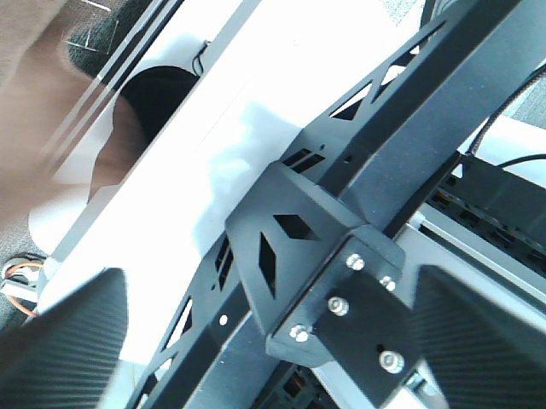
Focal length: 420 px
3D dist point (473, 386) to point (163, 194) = 34 cm
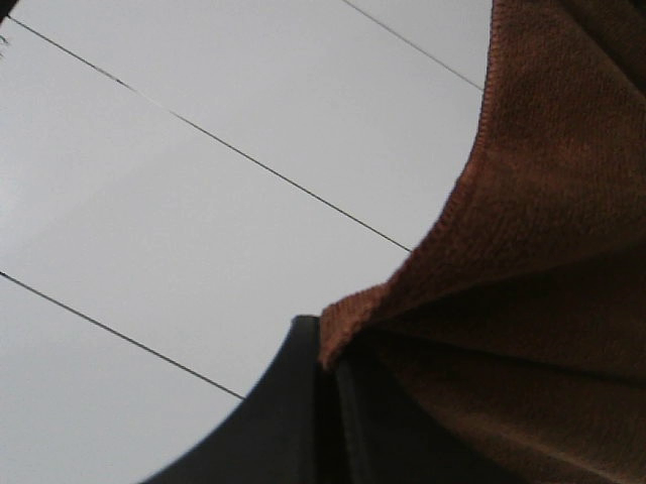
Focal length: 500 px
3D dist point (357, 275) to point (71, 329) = 47 cm
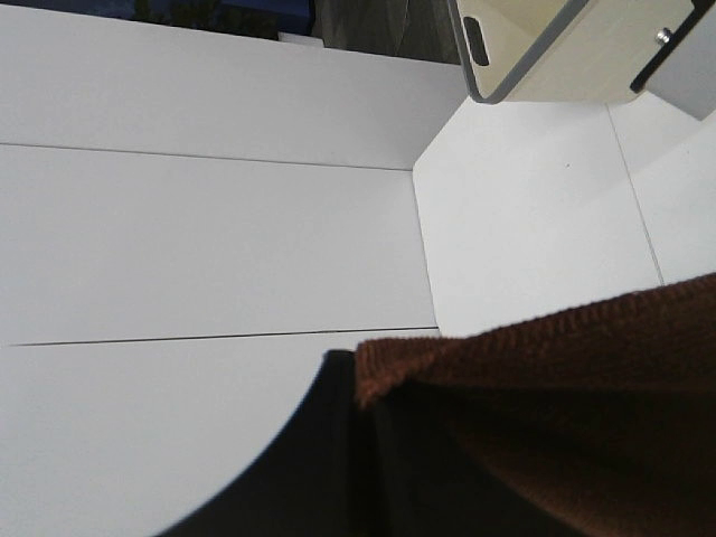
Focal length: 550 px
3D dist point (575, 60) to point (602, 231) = 26 cm
